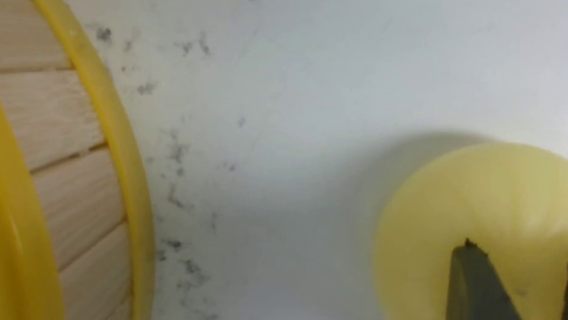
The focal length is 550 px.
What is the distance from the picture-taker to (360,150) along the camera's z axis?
142 millimetres

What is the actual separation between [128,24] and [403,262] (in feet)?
0.291

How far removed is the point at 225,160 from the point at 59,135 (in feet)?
0.147

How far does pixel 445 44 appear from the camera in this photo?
0.450 ft

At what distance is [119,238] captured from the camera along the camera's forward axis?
0.125 meters

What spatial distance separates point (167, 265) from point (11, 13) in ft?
0.238

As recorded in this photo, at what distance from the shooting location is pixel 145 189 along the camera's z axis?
145 mm

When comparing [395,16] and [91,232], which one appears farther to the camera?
[395,16]

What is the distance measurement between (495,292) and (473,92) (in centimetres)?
6.2

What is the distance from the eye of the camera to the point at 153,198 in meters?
0.147

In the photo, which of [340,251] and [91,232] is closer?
[91,232]

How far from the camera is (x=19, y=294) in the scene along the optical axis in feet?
0.280

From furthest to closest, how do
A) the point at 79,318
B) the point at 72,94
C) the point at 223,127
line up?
the point at 223,127
the point at 72,94
the point at 79,318

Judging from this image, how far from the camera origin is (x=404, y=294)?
0.121 m

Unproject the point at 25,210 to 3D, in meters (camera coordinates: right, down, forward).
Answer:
(-0.040, 0.008, 0.088)

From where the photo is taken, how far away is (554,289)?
0.111m

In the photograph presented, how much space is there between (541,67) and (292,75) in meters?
0.063

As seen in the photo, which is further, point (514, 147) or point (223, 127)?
point (223, 127)

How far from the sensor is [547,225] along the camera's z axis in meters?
0.112

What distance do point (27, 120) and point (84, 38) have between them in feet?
0.141

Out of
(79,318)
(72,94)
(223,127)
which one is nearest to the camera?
(79,318)

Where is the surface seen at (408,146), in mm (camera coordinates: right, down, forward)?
(32, -4, 142)

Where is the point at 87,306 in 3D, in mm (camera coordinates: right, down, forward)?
(-36, 27, 105)
